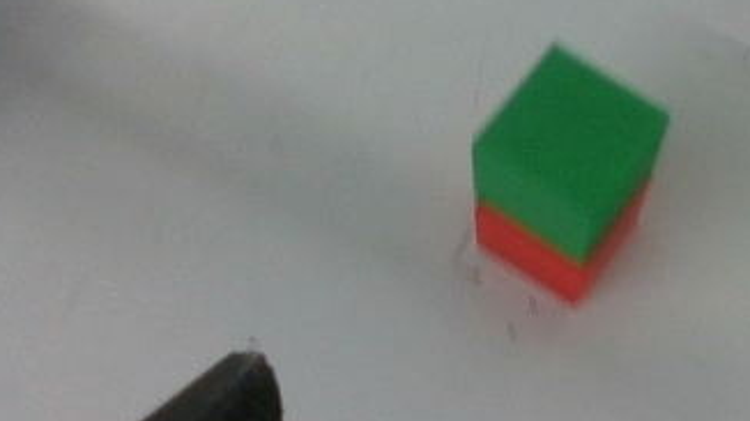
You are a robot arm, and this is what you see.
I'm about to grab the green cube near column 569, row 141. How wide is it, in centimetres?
Maybe 5.2 cm.
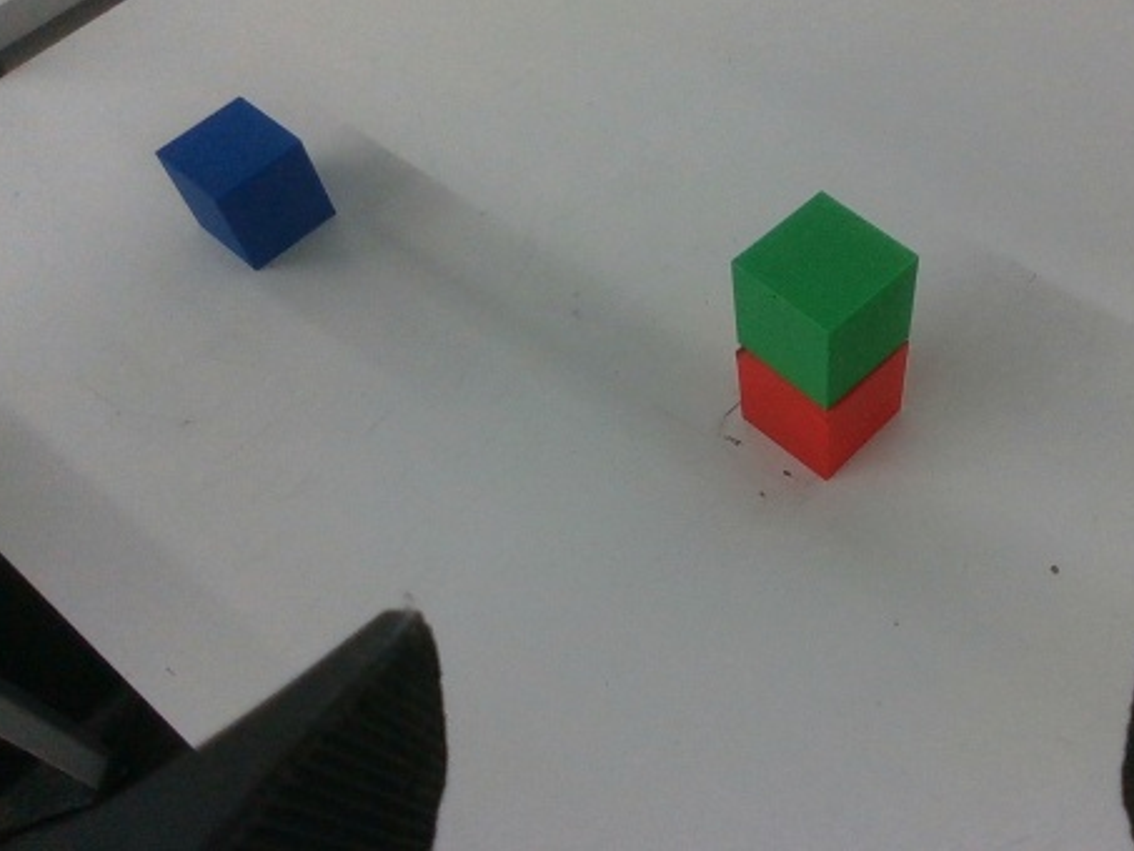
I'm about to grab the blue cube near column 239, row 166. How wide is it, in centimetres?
Maybe 6.4 cm.
